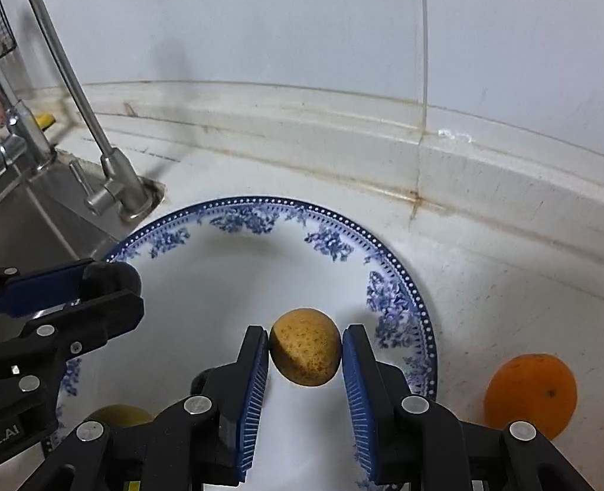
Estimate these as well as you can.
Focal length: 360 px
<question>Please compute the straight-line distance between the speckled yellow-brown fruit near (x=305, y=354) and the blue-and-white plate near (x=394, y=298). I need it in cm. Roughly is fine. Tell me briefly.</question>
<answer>About 7cm apart.</answer>
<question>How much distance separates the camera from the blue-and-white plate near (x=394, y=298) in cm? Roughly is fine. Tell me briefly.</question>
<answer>17cm or so.</answer>
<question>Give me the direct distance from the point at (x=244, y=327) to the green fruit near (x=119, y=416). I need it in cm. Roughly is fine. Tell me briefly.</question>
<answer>Roughly 8cm.</answer>
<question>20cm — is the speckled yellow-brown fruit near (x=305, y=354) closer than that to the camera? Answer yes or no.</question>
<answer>yes</answer>
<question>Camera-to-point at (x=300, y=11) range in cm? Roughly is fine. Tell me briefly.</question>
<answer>Approximately 18cm.</answer>
